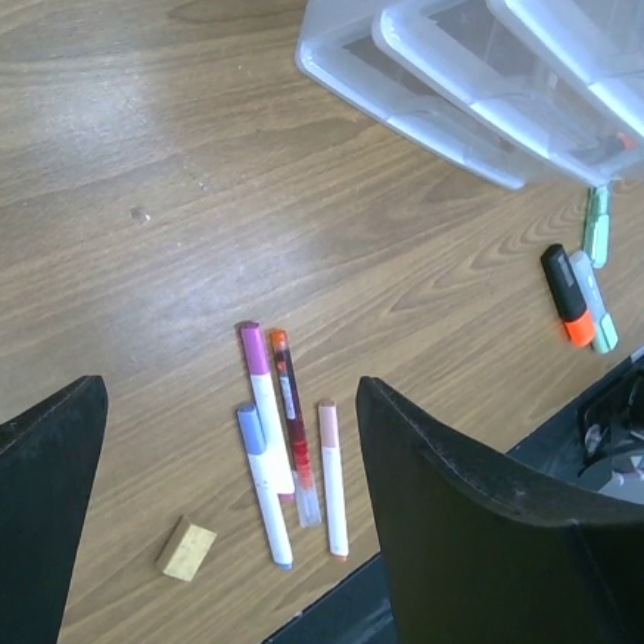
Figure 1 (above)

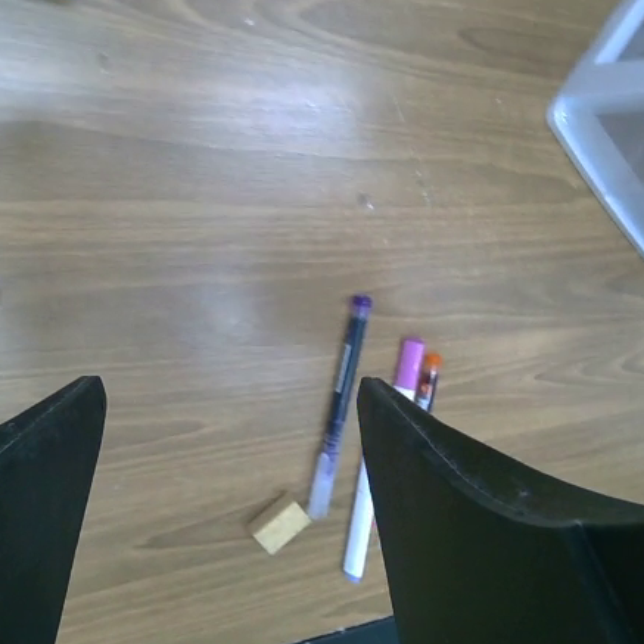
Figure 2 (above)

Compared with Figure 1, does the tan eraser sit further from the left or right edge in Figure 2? Left.
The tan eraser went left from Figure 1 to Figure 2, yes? No.
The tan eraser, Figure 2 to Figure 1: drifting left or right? Left.
